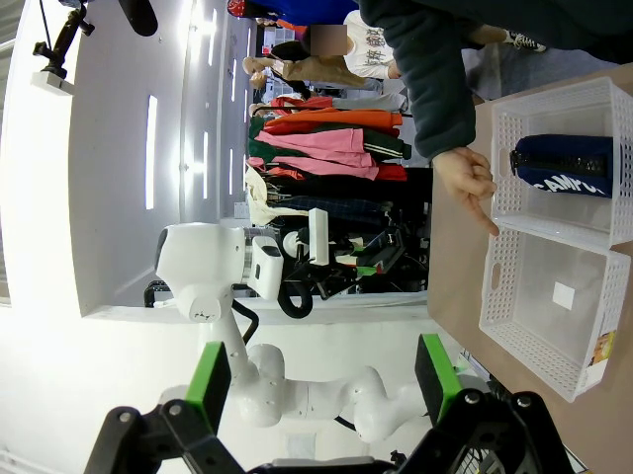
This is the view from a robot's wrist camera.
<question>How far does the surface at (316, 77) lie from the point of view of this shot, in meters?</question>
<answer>roughly 2.87 metres</answer>
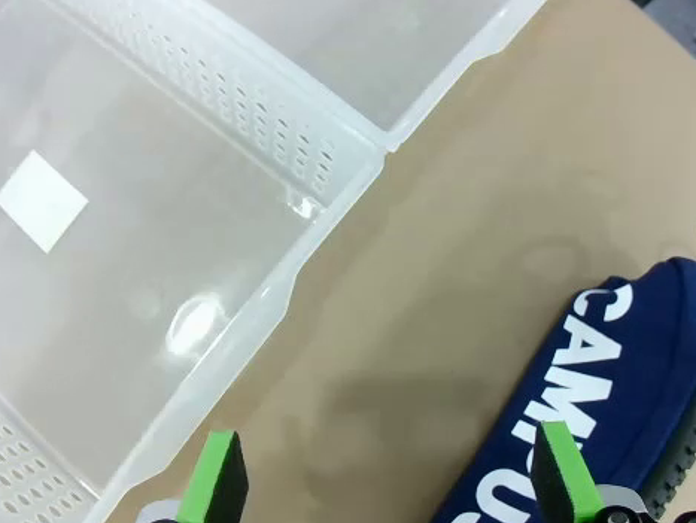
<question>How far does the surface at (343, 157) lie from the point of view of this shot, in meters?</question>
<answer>roughly 0.22 metres</answer>
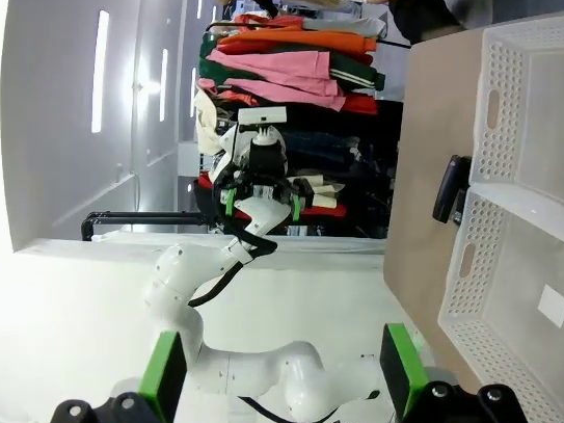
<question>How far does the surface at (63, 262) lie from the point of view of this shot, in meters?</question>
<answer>roughly 1.81 metres</answer>
